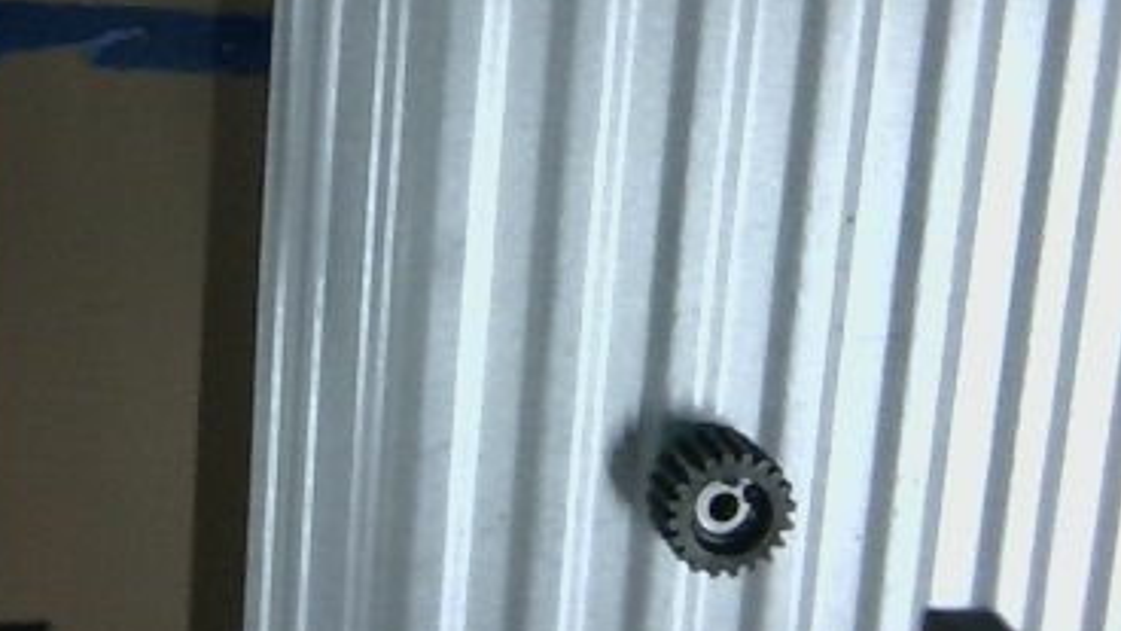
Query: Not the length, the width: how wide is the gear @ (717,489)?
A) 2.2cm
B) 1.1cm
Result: A
